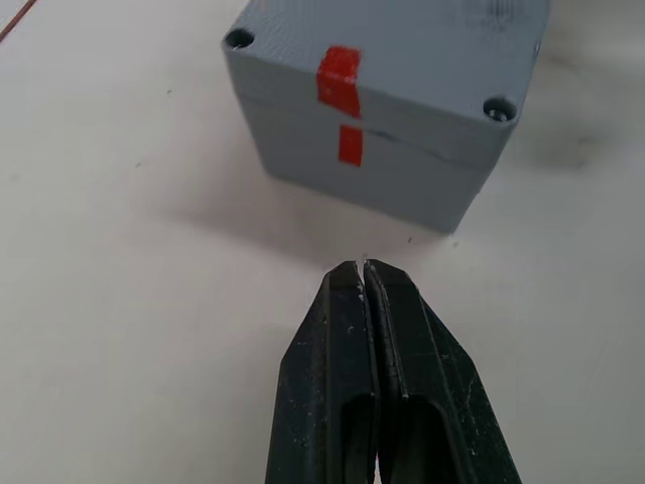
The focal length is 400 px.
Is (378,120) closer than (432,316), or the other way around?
(432,316)

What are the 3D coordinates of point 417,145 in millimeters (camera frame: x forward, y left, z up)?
(101, -24, 24)

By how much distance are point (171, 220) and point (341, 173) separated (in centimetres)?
6.2

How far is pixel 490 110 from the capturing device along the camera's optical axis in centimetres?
9.0

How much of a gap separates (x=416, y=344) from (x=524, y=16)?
3.62 inches

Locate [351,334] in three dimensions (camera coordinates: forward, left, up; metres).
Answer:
(0.067, -0.005, -0.016)

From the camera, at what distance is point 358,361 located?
0.063 meters

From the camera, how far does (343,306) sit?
0.073 m

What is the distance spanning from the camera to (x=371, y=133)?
0.343 feet

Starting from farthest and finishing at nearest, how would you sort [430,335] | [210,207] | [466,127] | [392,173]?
1. [210,207]
2. [392,173]
3. [466,127]
4. [430,335]

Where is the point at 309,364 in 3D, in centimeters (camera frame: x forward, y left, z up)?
(6.5, 0.2, -2.0)

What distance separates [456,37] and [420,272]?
6.9 cm

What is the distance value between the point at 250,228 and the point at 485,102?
0.083 metres

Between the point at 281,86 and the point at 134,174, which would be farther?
the point at 134,174

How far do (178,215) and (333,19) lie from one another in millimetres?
82

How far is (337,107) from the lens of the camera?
10.1cm

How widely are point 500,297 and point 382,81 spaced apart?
0.076m

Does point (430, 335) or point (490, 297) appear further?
point (490, 297)

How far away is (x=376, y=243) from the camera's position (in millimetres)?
134

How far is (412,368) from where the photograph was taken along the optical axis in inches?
2.40

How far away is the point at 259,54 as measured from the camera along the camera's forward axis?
0.322ft

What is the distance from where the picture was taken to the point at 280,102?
4.26 inches

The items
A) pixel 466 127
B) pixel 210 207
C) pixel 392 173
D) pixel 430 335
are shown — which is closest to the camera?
pixel 430 335
